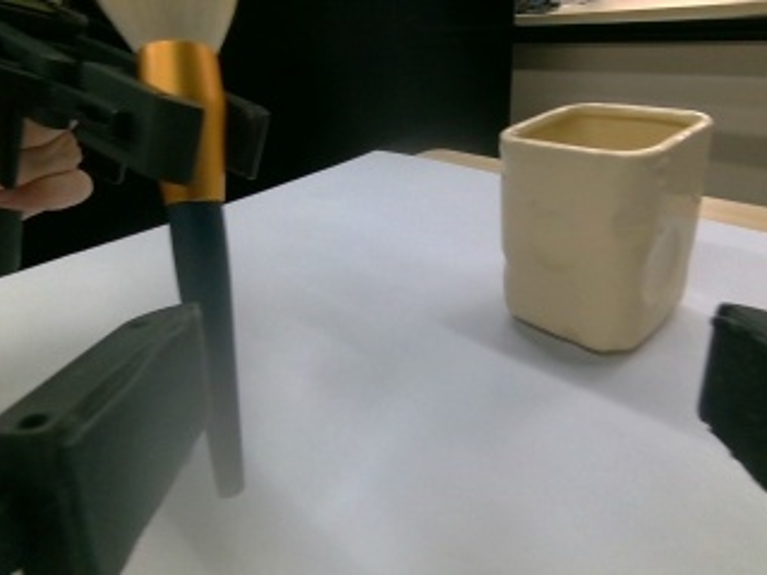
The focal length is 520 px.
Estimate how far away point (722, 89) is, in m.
1.260
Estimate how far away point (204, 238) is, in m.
0.160
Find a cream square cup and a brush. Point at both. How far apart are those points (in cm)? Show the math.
Cream square cup: at (602, 161), depth ≈ 21.9 cm
Brush: at (173, 29), depth ≈ 15.7 cm
Difference in the image plane ≈ 15.5 cm
Depth difference = 21.9 - 15.7 = 6.2 cm
Total distance = sqrt(difference in the image plane^2 + depth difference^2) = sqrt(15.5^2 + 6.2^2) = 16.7 cm
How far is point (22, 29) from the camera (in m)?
0.179
